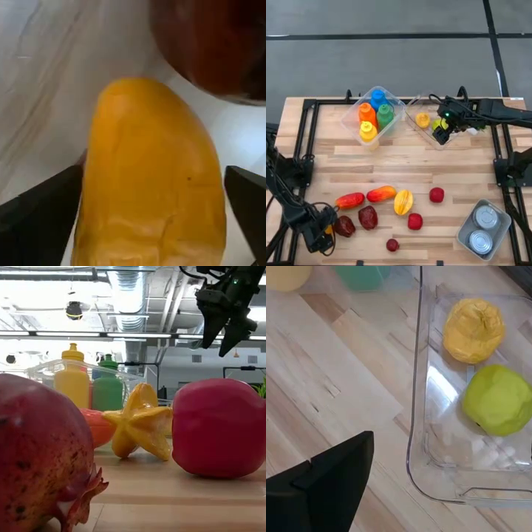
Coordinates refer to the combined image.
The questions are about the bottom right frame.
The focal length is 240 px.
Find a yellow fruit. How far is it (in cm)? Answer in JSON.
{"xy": [473, 329], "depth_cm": 25.3}
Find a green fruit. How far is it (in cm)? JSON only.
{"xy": [499, 400], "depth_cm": 23.4}
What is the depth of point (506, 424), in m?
0.237
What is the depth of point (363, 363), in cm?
30.8
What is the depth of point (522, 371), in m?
0.308
